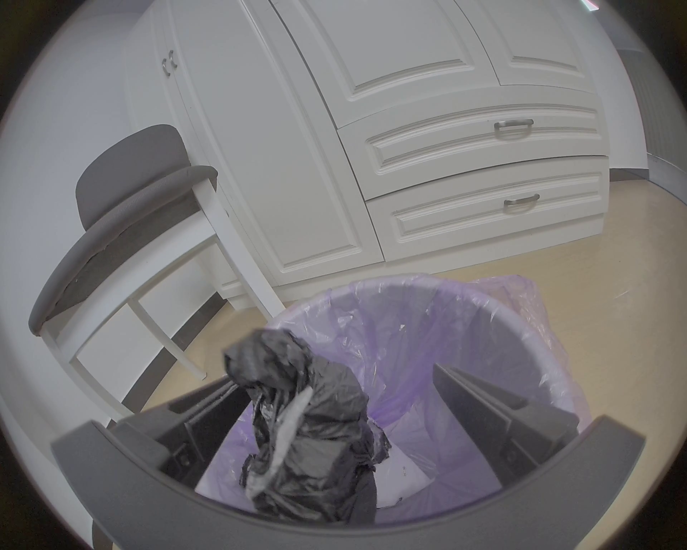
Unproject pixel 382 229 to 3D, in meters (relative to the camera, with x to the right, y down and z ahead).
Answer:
(0.103, -0.122, 0.475)

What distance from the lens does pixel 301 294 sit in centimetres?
68.8

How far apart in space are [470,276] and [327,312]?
45.6 centimetres

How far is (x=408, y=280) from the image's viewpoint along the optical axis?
0.503 feet

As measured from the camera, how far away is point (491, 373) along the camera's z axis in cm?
9.2

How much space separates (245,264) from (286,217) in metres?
0.32

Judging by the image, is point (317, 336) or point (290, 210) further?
point (290, 210)

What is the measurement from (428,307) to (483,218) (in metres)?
0.42

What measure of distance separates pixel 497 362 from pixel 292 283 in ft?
2.10

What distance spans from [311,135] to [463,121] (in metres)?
0.35

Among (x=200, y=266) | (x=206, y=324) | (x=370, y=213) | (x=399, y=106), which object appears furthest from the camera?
(x=206, y=324)

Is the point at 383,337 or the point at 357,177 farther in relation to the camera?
the point at 357,177

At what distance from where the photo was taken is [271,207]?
505 mm

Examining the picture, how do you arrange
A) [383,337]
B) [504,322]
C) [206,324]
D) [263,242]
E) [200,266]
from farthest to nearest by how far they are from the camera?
[206,324] > [200,266] > [263,242] > [383,337] > [504,322]

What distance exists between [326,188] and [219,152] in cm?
36.3

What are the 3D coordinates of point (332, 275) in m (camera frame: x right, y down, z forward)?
(-0.037, -0.001, 0.604)

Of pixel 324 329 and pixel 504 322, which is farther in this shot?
pixel 324 329

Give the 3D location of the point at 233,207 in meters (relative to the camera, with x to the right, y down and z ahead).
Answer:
(-0.359, -0.220, 0.528)

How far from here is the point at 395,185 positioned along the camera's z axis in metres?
0.40

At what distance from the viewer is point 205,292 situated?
926mm

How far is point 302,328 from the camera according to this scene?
0.582 ft

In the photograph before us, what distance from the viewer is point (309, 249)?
0.56 m

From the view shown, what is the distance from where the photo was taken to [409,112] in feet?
1.00
